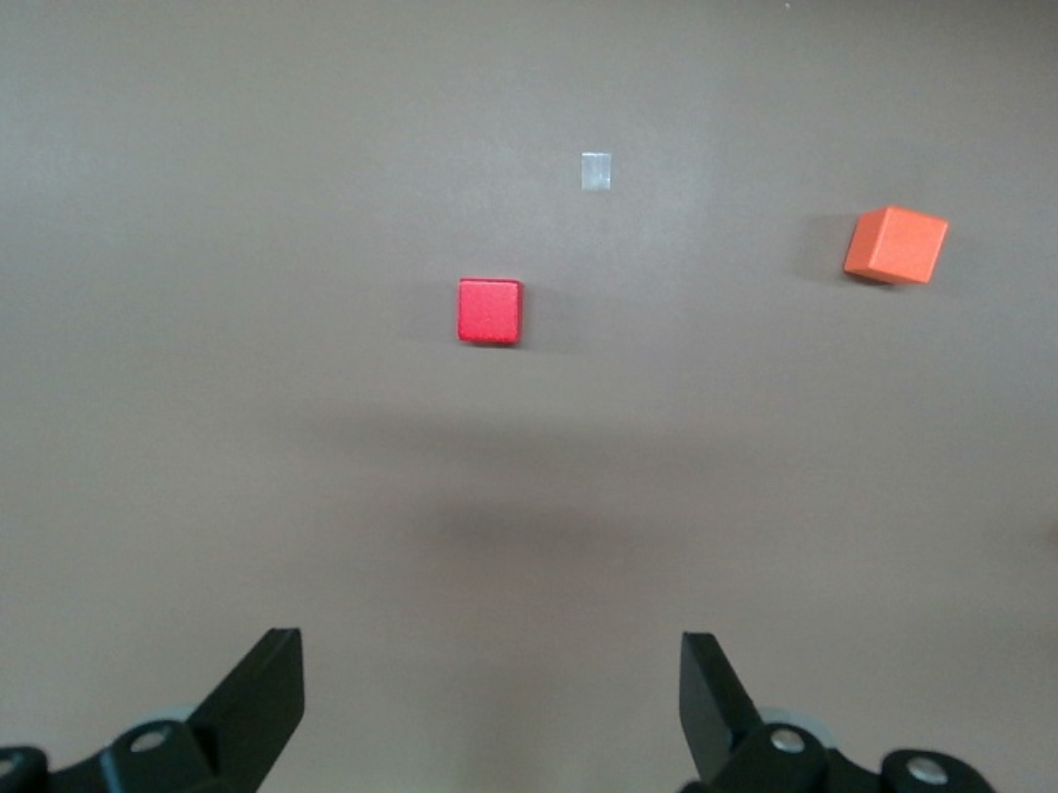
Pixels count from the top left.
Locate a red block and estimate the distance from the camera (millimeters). (490, 311), 506 mm
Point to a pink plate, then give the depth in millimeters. This photo doesn't show any pink plate.
